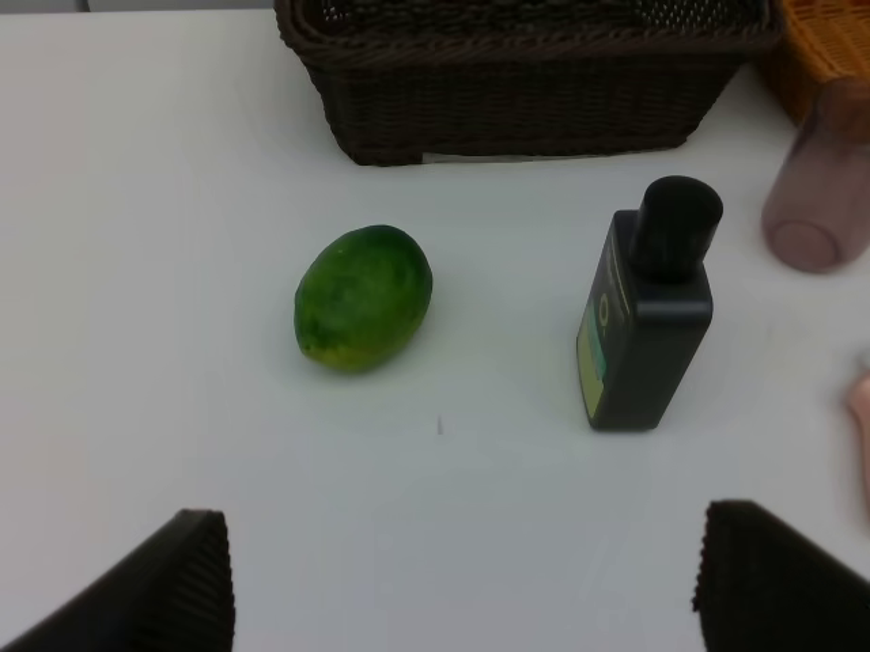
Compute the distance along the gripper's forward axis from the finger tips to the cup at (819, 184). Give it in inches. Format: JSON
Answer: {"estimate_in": 13.6}
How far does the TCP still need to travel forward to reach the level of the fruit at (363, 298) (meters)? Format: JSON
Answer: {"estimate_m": 0.265}
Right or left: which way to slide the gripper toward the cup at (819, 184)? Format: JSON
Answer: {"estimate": "right"}
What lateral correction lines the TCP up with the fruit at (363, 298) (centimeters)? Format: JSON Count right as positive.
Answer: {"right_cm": -3.9}
